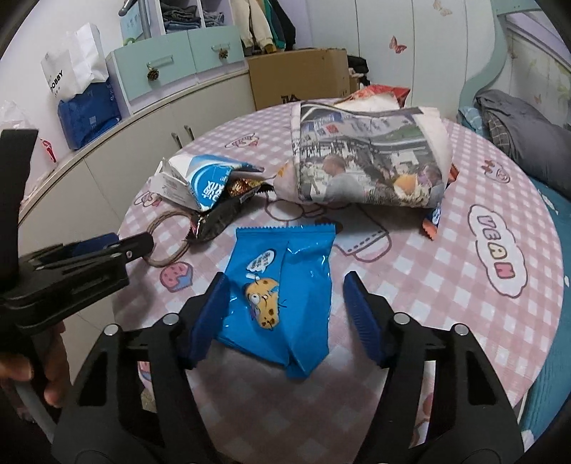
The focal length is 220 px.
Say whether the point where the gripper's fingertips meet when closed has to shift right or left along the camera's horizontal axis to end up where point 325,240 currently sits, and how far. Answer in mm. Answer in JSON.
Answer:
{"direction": "right", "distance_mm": 21}

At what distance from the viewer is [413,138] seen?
5.70 inches

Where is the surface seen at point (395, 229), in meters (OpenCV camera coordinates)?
(0.080, 0.007, 0.150)

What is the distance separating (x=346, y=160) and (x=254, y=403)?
0.489 feet

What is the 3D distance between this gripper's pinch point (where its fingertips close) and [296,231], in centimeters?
3.0

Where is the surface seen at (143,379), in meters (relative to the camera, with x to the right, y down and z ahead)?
(-0.089, 0.099, 0.086)

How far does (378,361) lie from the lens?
6.1cm

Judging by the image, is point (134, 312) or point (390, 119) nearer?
point (134, 312)

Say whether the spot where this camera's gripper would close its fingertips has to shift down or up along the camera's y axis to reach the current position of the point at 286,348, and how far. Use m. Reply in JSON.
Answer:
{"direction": "down", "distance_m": 0.021}

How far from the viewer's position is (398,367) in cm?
5.0

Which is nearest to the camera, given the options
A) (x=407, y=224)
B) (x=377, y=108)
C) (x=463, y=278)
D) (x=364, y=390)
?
(x=364, y=390)

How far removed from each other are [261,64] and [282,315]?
3.742 ft

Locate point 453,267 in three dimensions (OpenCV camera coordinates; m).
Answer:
(0.113, 0.033, 0.116)

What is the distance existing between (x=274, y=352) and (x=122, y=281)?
9.1cm

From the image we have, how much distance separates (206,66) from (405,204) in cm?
110.9

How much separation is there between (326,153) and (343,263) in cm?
7.2

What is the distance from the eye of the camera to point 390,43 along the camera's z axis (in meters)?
1.007

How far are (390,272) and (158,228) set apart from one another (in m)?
0.202

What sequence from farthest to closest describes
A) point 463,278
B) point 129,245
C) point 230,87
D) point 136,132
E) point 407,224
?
point 230,87 → point 136,132 → point 407,224 → point 129,245 → point 463,278

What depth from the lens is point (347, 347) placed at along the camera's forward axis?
0.318 ft

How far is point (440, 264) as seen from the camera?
121mm

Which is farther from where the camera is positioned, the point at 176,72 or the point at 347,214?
the point at 176,72

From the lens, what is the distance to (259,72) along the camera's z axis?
0.926 meters

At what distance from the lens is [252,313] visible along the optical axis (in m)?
0.102

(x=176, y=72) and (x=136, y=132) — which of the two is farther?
(x=176, y=72)

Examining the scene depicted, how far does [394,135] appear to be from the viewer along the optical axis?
15.2 cm

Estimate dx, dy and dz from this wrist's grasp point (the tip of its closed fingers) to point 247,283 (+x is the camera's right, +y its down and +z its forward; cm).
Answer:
(-2.2, -0.3, -1.9)
